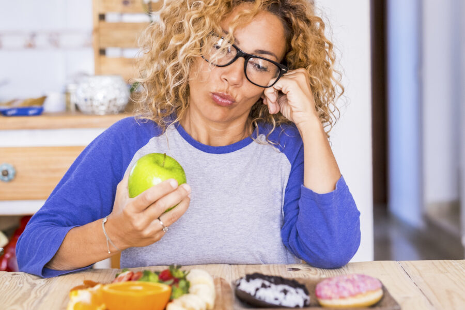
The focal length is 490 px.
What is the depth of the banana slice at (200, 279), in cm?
75.4
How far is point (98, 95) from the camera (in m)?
1.962
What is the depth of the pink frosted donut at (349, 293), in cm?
72.7
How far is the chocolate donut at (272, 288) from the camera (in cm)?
71.1
